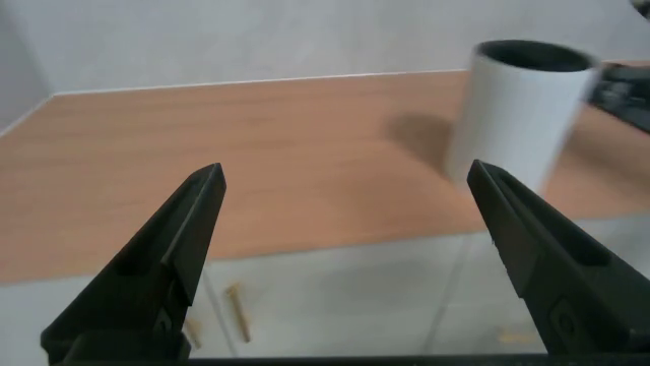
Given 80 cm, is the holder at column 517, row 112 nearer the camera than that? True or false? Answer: True
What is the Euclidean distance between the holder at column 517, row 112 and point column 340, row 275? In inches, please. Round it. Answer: Approximately 13 in
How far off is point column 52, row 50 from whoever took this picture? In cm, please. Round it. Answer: Approximately 79 cm
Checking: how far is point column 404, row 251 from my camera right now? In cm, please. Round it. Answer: Approximately 48 cm
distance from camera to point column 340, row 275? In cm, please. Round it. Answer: Approximately 50 cm
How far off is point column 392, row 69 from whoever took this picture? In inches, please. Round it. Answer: Approximately 37 in
